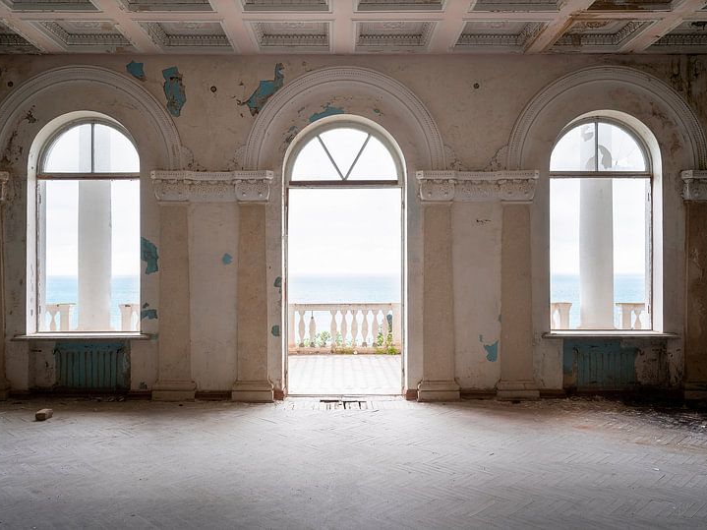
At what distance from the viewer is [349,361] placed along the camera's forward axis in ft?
33.0

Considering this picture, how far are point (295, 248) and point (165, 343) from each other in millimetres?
33273

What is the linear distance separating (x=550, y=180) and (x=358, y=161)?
8.52 feet

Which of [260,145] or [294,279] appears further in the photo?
[294,279]

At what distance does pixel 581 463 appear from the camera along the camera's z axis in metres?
4.89

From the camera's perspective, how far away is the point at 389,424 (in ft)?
20.1

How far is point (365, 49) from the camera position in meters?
6.99

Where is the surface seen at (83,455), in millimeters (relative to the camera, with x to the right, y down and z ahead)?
(-2545, 1795, 5024)

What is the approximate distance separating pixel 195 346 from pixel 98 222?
119 inches

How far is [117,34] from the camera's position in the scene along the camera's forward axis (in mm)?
6725

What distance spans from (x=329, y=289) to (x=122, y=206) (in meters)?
30.9

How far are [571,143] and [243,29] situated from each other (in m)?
4.73

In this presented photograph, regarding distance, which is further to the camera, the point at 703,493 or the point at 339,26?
the point at 339,26

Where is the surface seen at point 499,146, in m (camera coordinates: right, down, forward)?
(1.93, -1.58, 7.17)

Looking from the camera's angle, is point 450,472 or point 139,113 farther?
point 139,113

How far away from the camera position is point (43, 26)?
20.6 ft

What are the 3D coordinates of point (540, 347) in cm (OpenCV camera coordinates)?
(246, 109, 715)

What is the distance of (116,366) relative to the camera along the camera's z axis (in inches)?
279

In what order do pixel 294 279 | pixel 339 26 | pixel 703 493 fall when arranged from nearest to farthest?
1. pixel 703 493
2. pixel 339 26
3. pixel 294 279

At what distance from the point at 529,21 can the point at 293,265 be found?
34.6 m

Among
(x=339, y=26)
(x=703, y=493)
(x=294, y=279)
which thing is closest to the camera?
(x=703, y=493)

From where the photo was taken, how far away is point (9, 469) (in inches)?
184

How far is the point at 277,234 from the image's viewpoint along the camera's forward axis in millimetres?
7133
